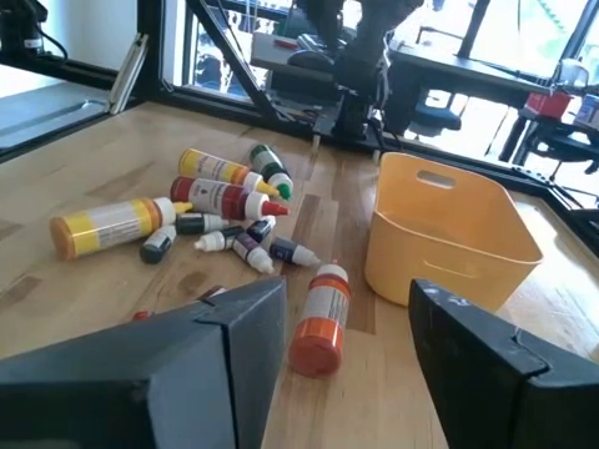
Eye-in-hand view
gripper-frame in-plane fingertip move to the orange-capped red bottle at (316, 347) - left: 9 mm, then down: 107 mm
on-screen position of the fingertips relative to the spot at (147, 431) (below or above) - above
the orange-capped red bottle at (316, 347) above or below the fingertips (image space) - below
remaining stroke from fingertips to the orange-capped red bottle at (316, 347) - 118 mm
